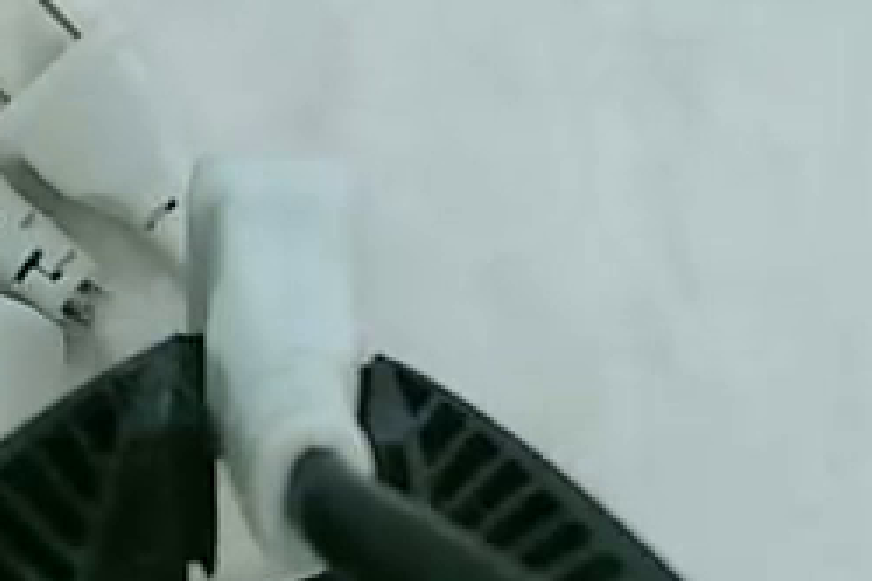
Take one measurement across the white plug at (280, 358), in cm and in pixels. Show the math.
Physical span ≈ 1.2 cm
Edges: (209, 364), (363, 352)
Span in pixels = √((363 − 209)² + (364 − 352)²) = 154 px
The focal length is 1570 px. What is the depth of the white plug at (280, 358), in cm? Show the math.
Distance from the camera = focal length × physical span / span in pixels = 1570 × 1.2 / 154 = 12.2 cm
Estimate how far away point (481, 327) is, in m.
0.200
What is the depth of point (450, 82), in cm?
20.8
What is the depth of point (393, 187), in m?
0.206
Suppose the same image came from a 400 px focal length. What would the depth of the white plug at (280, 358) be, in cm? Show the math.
Distance from the camera = focal length × physical span / span in pixels = 400 × 1.2 / 154 = 3.1 cm
